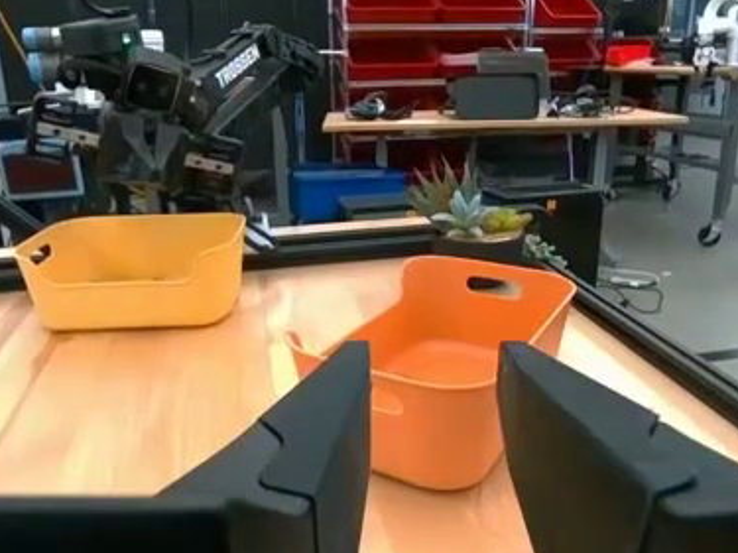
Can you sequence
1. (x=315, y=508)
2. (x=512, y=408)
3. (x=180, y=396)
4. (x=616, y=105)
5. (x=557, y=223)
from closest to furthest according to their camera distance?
(x=315, y=508) → (x=512, y=408) → (x=180, y=396) → (x=557, y=223) → (x=616, y=105)

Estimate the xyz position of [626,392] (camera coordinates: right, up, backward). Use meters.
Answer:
(0.189, -0.085, -0.469)

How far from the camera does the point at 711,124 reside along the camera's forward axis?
3.441 metres

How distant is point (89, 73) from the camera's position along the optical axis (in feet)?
1.947

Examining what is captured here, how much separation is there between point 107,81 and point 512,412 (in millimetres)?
605

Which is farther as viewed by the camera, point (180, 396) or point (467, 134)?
point (467, 134)

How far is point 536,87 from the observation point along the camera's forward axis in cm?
280.3

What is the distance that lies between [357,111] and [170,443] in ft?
8.770

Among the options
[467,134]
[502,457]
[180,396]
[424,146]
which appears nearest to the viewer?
[502,457]

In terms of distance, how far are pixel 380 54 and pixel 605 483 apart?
346.0 centimetres

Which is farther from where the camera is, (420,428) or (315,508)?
(420,428)

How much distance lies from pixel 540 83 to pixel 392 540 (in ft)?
9.047

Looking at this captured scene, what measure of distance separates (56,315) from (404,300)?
0.317 metres

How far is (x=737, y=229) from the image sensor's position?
362.4 cm

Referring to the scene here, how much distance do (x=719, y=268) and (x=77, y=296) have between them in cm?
315.5

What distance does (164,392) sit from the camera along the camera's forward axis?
48.8 cm

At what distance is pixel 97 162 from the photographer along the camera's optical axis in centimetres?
55.2

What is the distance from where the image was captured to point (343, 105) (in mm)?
3294

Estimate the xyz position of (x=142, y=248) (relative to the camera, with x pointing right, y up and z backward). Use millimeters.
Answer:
(-242, 30, -686)

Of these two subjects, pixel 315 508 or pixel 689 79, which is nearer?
pixel 315 508

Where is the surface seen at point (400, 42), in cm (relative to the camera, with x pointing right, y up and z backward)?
(16.5, 122.5, -330.8)

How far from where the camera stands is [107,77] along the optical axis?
1.957ft

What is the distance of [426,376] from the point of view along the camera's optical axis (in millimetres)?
485
